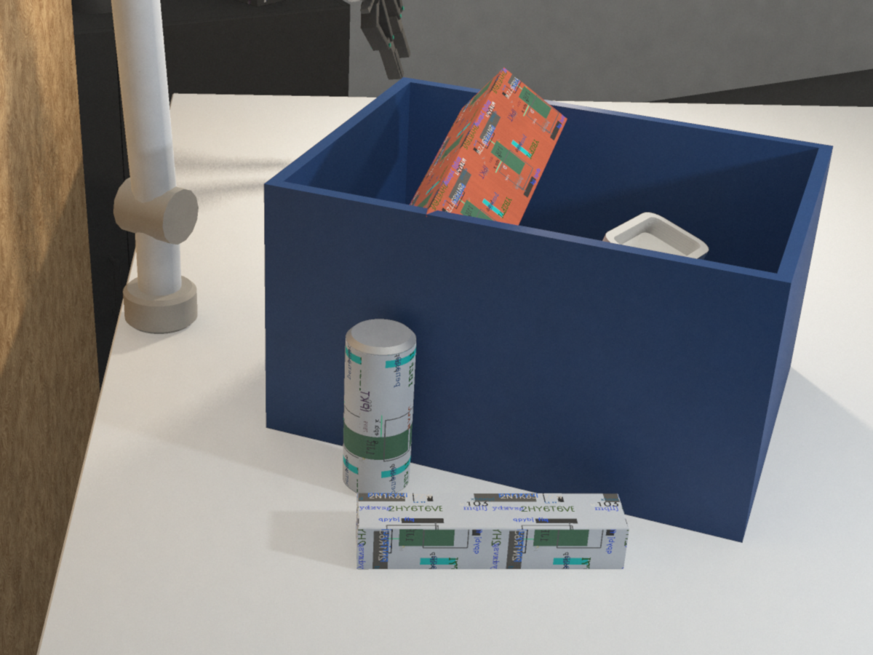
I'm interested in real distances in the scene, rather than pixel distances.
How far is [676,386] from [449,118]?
41.0cm

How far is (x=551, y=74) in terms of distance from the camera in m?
4.294

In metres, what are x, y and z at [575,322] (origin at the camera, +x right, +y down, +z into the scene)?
(0.103, -0.004, 1.022)

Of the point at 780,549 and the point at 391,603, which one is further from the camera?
the point at 780,549

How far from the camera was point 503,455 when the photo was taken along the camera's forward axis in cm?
109.5

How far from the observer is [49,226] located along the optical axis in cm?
169.6

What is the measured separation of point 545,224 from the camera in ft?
4.325

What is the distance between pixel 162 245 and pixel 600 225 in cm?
40.6

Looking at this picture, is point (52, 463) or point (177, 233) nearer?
point (177, 233)

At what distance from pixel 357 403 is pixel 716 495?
0.279 metres

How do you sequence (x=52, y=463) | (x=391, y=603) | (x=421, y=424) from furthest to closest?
(x=52, y=463) → (x=421, y=424) → (x=391, y=603)

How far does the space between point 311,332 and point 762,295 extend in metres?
0.358

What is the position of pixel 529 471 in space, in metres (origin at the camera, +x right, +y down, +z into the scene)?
(0.073, 0.114, 1.093)

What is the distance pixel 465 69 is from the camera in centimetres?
413.0

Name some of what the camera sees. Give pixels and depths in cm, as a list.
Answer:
- can [378, 406]: 104.0 cm

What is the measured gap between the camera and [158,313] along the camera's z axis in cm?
128.6

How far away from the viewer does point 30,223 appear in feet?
5.164

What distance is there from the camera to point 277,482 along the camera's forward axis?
109.5 centimetres
